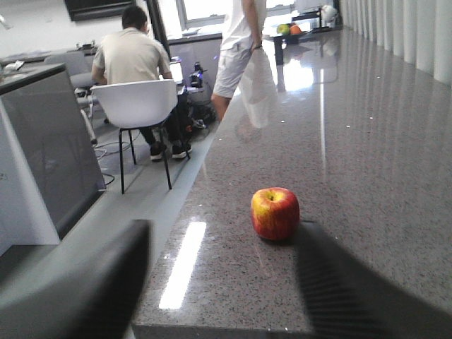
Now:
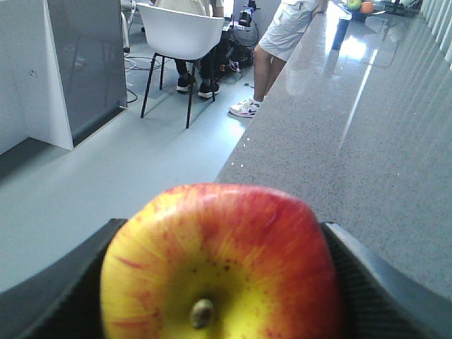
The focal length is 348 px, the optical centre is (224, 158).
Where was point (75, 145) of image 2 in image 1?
[61, 238]
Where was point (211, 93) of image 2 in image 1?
[185, 152]
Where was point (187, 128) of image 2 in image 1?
[170, 188]
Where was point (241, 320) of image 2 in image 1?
out of view
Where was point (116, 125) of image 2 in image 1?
[99, 208]
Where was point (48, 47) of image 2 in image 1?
[13, 146]
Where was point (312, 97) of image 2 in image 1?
[270, 98]
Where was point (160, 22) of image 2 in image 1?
[117, 98]
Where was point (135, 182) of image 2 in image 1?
hidden
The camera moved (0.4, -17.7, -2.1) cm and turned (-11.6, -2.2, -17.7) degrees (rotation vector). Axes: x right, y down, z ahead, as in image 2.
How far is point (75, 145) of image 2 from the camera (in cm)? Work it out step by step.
Same point in image 1: (61, 238)
Lens distortion: small
Without the rotation = (61, 238) rotated by (11.6, 2.2, 17.7) degrees = (73, 117)
Disparity in y = 117 - 145 = -28 px
Pixels from centre = 117 - 158 = -41 px
Depth = (focal length * move down - pixels from centre * move ahead) / disparity = (348 * (-17.7) - (-41) * (-2.1)) / (-28) = (-6159.6 - 86.1) / (-28) = -6245.7 / (-28) = 223.1 cm
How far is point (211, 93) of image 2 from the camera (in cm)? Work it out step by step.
Same point in image 1: (185, 152)
Lens distortion: small
Without the rotation = (185, 152) rotated by (11.6, 2.2, 17.7) degrees = (212, 72)
Disparity in y = 72 - 93 = -21 px
Pixels from centre = 72 - 158 = -86 px
Depth = (focal length * move down - pixels from centre * move ahead) / disparity = (348 * (-17.7) - (-86) * (-2.1)) / (-21) = (-6159.6 - 180.6) / (-21) = -6340.2 / (-21) = 301.9 cm
